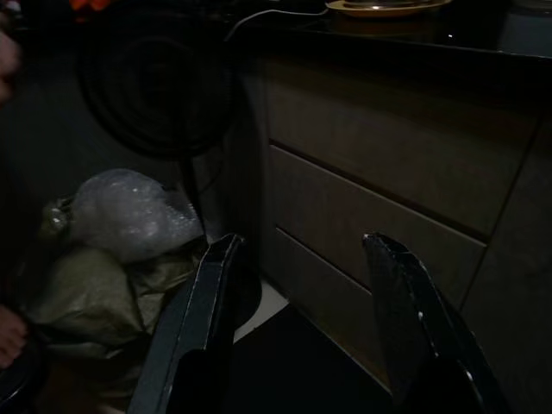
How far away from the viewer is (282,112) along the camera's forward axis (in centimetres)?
68.7

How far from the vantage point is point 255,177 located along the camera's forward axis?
0.863 m

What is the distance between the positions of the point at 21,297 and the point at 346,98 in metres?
0.777

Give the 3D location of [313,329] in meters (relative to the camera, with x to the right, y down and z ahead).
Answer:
(0.097, 0.354, 0.974)

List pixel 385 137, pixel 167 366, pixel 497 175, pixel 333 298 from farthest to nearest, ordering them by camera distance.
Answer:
pixel 333 298 → pixel 385 137 → pixel 497 175 → pixel 167 366

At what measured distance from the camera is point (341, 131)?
579mm

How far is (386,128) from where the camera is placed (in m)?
0.511

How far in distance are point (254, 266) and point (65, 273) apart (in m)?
0.522

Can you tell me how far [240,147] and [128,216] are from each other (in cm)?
30.8

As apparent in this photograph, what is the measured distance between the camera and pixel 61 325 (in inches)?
28.37

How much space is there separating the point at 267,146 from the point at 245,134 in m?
0.081

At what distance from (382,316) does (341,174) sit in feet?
1.798

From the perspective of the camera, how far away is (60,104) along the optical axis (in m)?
0.899

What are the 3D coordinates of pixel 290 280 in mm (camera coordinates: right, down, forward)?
(32, 215, 966)

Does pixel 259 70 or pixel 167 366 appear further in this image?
pixel 259 70

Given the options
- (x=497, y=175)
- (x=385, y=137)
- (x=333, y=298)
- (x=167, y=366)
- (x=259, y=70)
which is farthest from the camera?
(x=333, y=298)

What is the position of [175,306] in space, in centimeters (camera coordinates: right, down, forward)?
(-2.2, 2.2, 7.4)

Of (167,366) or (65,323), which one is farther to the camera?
(65,323)

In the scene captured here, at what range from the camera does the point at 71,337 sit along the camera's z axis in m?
0.736

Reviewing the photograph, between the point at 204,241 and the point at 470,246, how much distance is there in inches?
23.90

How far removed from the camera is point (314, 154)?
0.663m

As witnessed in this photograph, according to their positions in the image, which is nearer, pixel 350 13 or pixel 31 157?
pixel 350 13

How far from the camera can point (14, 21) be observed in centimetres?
80.9
